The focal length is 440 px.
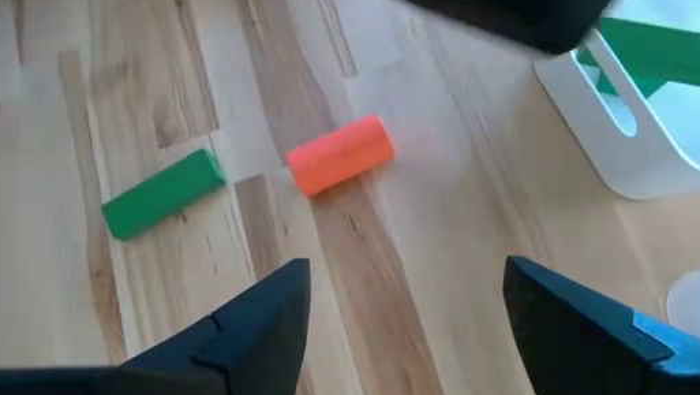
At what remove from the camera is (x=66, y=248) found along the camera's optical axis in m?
0.295

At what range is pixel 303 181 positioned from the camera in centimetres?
26.7

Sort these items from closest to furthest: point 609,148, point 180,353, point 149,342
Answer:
point 180,353
point 609,148
point 149,342

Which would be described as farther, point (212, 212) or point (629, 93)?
point (212, 212)

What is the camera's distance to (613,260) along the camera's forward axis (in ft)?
0.851

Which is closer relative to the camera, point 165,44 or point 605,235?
point 605,235

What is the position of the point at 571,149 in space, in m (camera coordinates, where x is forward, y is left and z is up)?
(0.278, -0.143, 0.031)

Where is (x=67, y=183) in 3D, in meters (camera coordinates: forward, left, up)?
(0.306, 0.191, 0.009)

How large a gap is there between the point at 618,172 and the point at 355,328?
181 millimetres

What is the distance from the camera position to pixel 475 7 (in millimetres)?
100

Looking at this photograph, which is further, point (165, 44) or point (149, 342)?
point (165, 44)

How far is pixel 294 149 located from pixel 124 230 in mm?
117

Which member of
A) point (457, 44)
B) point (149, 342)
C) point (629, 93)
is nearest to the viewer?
point (629, 93)

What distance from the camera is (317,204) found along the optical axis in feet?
0.937

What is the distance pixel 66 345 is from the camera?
0.279 meters

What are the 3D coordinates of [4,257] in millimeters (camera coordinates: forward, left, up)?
(297, 226, -39)

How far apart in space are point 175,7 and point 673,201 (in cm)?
36.6

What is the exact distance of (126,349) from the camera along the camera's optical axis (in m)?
0.275

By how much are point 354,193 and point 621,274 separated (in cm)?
17.0

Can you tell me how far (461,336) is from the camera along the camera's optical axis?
0.844 feet

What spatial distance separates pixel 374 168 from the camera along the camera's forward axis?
28.8 centimetres

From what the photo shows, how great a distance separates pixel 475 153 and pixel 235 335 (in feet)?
0.796

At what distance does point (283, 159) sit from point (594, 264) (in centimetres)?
20.6
